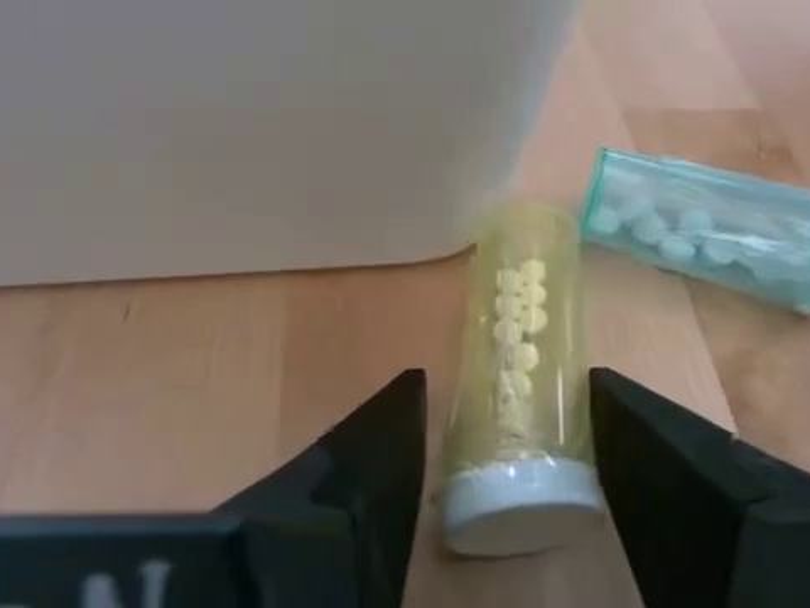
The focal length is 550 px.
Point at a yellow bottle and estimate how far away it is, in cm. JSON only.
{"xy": [510, 375], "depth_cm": 9.5}
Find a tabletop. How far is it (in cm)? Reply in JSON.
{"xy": [130, 389], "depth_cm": 10.7}
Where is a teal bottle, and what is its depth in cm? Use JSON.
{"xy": [736, 232], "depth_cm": 12.0}
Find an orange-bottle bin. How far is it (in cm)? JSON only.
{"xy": [233, 117], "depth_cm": 8.5}
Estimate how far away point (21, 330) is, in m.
0.11
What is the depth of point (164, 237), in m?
0.11
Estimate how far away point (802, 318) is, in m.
0.13
